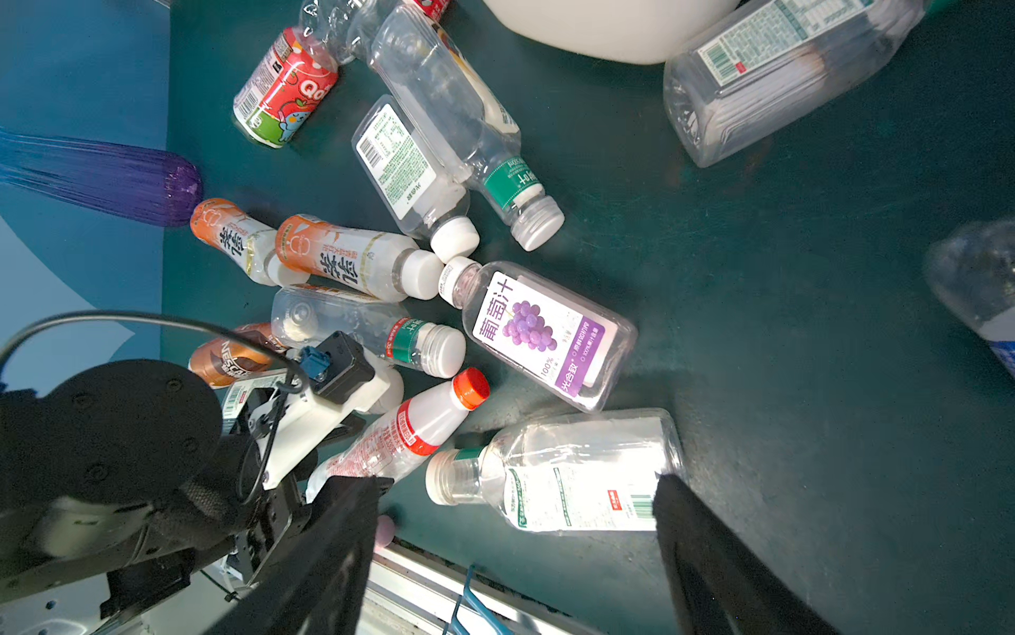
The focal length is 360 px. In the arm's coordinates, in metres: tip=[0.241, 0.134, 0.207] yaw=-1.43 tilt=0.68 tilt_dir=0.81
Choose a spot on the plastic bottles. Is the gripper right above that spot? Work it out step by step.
Plastic bottles: at (416, 164)
Where the gripper would land: (613, 384)
Error right in the image ~ -0.163 m
Error up in the image ~ 0.164 m
Image right, in the arm's axes = (cos(yaw), sin(yaw)) = (cos(-1.43), sin(-1.43)) = (0.140, -0.990)
Image up, in the arm's axes = (-sin(yaw), cos(yaw)) = (0.990, 0.140)
Move = error right * image right + error up * image up = -0.163 * (0.140, -0.990) + 0.164 * (0.990, 0.140) = (0.140, 0.184) m
Goal = tip + move = (0.241, 0.134) + (0.140, 0.184) = (0.381, 0.318) m
Length of the move = sqrt(0.140**2 + 0.184**2) = 0.231 m
Lined up (within 0.02 m)? 0.231 >= 0.02, so no
